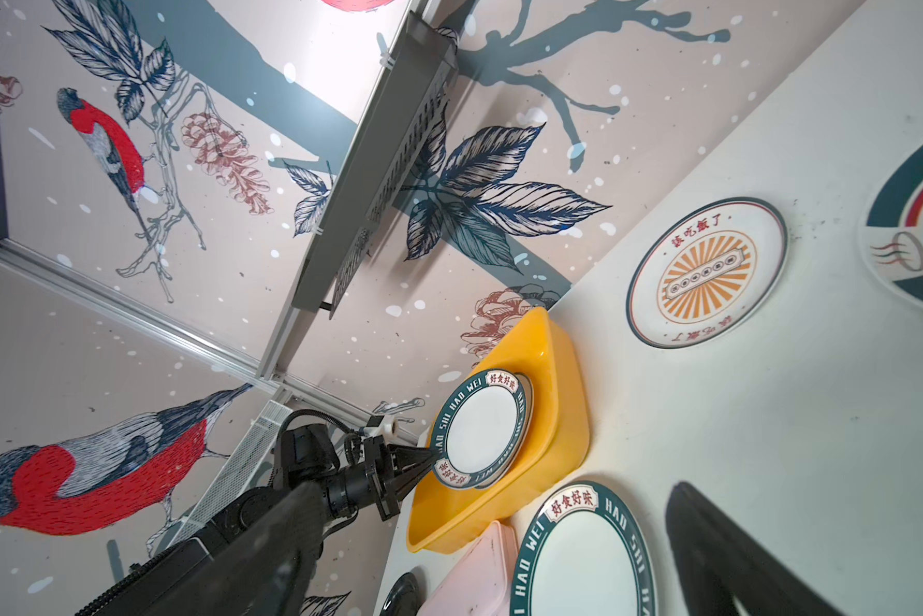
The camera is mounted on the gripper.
With respect to the fingers, the plate located at (581, 569) is located on the right.
Seen from the hand camera, aiming at the plate located at (581, 569) calls for a shift down.
Along the camera's viewing axis, the plate located at (581, 569) is 334mm out.
